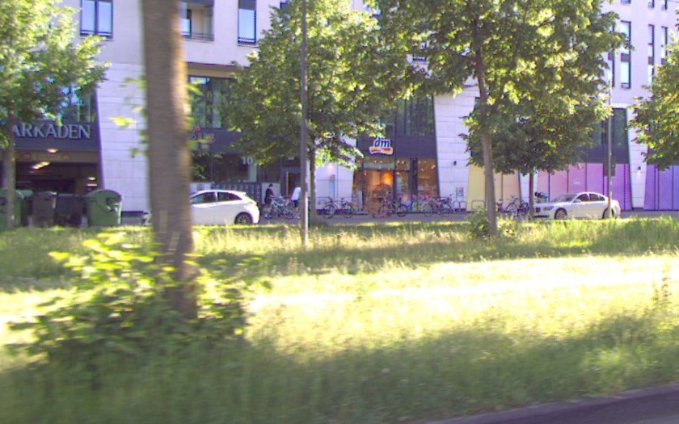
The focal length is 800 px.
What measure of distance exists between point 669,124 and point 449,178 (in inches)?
573

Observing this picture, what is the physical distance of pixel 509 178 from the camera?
49.5m

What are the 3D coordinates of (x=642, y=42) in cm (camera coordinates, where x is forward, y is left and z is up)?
(5352, -2133, 1147)

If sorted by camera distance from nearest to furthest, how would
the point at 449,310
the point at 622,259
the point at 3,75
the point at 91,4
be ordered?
the point at 449,310 → the point at 622,259 → the point at 3,75 → the point at 91,4

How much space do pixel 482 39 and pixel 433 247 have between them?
5.57m

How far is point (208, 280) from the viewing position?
18.6 ft

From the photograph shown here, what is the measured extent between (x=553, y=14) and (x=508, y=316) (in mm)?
11863

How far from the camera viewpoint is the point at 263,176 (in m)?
43.4

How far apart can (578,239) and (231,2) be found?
86.1 ft

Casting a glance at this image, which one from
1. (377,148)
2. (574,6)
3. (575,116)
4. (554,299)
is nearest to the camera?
(554,299)

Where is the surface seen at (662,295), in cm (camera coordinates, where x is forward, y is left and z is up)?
(706, -298, -74)

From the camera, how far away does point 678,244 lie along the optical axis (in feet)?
55.6

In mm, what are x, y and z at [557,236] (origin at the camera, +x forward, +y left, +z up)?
(19288, -5432, -584)

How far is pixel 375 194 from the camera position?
5095 centimetres

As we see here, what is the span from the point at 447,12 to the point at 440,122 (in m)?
29.2

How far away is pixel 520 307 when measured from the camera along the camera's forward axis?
743cm

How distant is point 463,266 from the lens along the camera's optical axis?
40.7 ft

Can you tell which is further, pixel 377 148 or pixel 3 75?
pixel 377 148

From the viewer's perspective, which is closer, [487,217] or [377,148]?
[487,217]

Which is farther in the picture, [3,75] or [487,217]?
[3,75]

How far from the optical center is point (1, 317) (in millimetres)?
8316

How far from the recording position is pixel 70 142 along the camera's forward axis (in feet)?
132

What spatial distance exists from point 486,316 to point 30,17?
2284 cm
